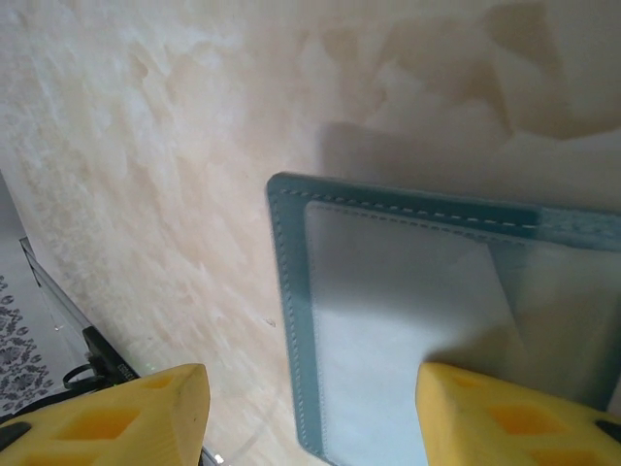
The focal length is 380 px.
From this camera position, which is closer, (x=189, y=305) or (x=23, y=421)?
(x=23, y=421)

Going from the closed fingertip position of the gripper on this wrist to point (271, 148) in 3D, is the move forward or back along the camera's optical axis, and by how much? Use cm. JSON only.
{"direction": "forward", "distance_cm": 1.9}

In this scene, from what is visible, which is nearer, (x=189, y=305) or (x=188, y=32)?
(x=188, y=32)

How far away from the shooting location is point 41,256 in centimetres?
45.8

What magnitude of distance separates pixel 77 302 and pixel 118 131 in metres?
0.305

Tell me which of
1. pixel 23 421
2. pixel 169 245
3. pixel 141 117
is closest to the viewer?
pixel 23 421

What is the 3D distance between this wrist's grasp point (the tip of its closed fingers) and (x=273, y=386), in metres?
0.084

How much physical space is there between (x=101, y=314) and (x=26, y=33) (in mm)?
234

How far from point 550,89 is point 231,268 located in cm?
12.3

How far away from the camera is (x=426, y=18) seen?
0.071 meters

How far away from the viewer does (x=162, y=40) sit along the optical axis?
5.06 inches

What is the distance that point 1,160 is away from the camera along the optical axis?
1.311 ft

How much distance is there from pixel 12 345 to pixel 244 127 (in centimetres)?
63.1

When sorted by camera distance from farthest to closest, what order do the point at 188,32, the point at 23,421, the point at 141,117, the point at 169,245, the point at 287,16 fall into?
the point at 169,245 → the point at 141,117 → the point at 188,32 → the point at 287,16 → the point at 23,421

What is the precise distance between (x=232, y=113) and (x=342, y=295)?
0.066m

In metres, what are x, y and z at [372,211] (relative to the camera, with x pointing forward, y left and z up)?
(0.083, -0.013, 0.006)

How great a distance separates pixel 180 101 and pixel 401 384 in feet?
0.383

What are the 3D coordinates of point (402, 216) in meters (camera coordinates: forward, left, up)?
(0.080, -0.019, 0.004)

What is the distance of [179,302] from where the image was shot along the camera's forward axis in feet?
0.680

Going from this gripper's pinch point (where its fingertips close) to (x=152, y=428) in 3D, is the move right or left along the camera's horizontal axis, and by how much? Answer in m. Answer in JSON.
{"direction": "left", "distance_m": 0.027}

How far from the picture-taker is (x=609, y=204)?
62mm

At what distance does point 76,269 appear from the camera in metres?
0.352

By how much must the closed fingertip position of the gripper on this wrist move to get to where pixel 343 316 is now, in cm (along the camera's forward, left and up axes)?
(0.8, -0.8, 1.4)

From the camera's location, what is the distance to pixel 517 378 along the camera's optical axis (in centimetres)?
8.0

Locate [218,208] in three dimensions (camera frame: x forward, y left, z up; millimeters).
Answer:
(144, 35, 11)

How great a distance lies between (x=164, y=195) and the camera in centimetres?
17.1

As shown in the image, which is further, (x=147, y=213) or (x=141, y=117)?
(x=147, y=213)
